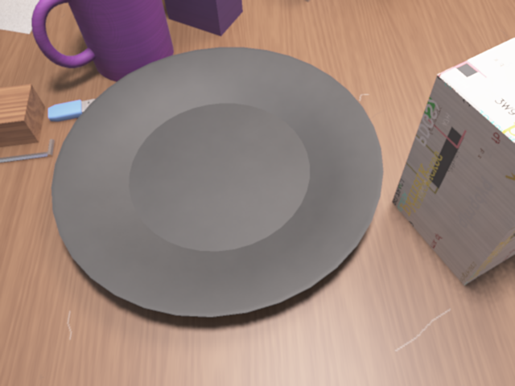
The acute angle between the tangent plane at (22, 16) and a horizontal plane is 13 deg.
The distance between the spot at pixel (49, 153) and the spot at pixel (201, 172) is 124 mm.
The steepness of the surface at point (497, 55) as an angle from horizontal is 0 deg.
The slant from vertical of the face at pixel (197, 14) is 0 deg.
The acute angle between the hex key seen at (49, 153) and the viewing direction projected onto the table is 87 deg.
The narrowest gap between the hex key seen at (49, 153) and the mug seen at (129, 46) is 61 mm.
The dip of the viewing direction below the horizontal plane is 57 deg.
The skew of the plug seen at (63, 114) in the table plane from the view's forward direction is 81 deg.
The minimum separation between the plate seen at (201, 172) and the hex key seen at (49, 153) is 24 mm.
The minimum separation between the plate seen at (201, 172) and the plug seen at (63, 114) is 16 mm.
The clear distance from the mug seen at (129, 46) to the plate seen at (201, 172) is 6 mm.
